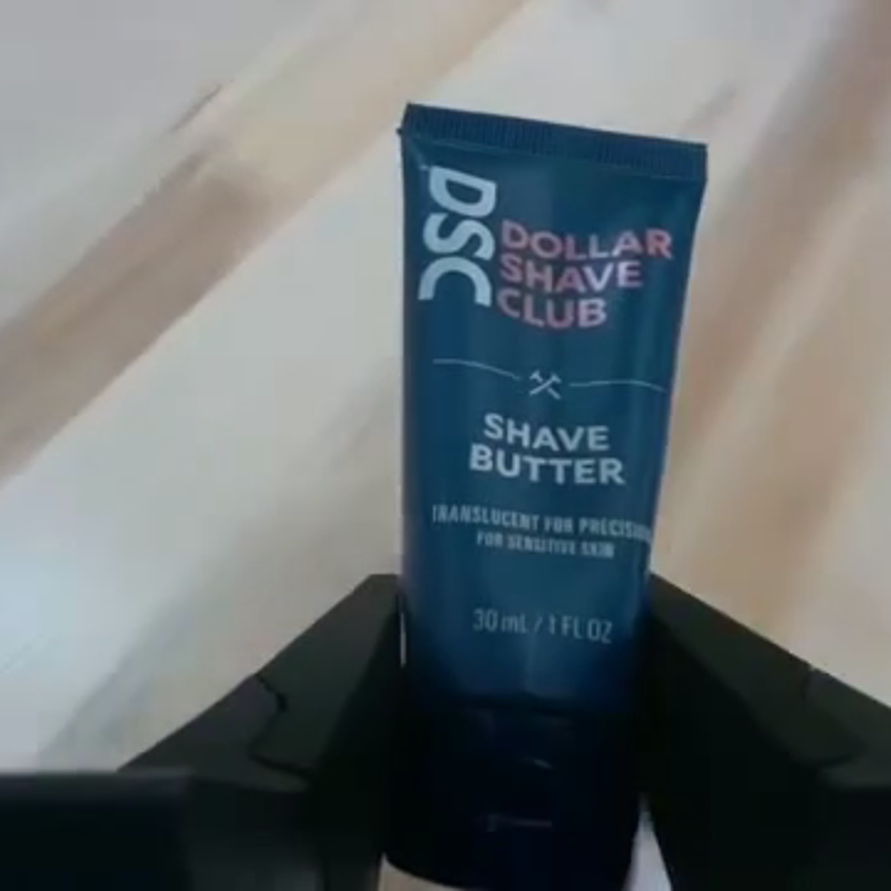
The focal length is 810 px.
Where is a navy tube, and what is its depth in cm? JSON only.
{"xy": [550, 209], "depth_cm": 8.1}
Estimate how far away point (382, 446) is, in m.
0.198
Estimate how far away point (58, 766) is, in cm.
15.4
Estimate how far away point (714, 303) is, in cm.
24.9
